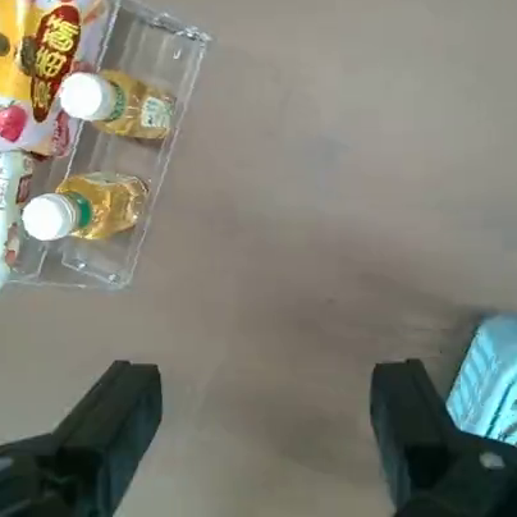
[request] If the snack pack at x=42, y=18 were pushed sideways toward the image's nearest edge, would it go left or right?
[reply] Left.
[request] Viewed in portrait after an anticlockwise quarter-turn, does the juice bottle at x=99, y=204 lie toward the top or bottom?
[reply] Bottom.
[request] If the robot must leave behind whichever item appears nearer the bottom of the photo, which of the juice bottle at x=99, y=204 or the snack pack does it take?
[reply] The snack pack.
